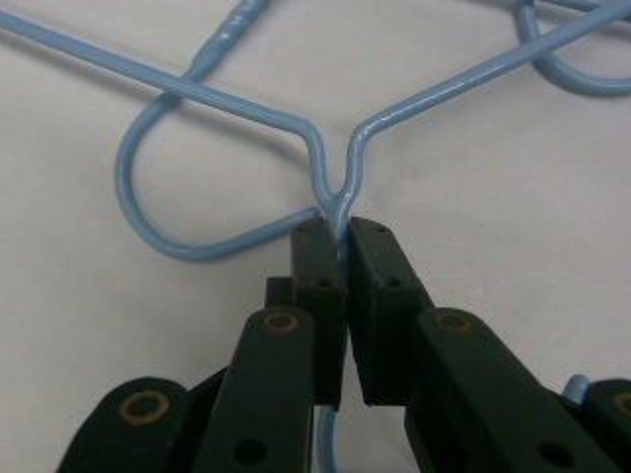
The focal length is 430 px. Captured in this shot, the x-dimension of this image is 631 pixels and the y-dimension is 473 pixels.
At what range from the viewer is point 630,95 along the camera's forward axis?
122mm

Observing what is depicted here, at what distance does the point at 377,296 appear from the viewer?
2.89 inches

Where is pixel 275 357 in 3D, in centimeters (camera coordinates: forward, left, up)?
(6.2, 0.6, -1.8)

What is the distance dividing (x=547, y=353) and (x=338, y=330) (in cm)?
7.8

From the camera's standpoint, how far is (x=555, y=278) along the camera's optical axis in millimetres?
122

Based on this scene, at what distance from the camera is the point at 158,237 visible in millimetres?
125

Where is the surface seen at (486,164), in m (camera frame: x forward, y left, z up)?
(0.123, -0.048, 0.020)

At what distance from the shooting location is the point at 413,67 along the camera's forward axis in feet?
0.405

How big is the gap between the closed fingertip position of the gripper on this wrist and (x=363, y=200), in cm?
2.3

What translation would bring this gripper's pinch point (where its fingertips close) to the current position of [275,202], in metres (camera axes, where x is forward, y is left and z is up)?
(0.012, 0.016, 0.016)

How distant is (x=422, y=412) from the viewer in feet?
0.230

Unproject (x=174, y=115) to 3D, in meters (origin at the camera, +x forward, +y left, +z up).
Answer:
(0.126, 0.042, 0.036)

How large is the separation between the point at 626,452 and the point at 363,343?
0.039 metres

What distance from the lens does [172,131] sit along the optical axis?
0.126m

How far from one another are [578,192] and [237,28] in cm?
10.7

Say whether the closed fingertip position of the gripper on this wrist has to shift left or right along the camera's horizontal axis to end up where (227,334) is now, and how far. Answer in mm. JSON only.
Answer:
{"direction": "left", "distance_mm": 30}

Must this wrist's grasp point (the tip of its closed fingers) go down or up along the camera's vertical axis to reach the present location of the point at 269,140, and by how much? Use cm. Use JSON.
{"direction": "up", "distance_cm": 3.4}

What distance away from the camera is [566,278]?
0.122 m

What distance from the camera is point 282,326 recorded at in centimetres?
7.0

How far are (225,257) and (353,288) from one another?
0.168 feet

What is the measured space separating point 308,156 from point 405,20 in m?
0.048

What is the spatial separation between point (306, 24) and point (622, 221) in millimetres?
105
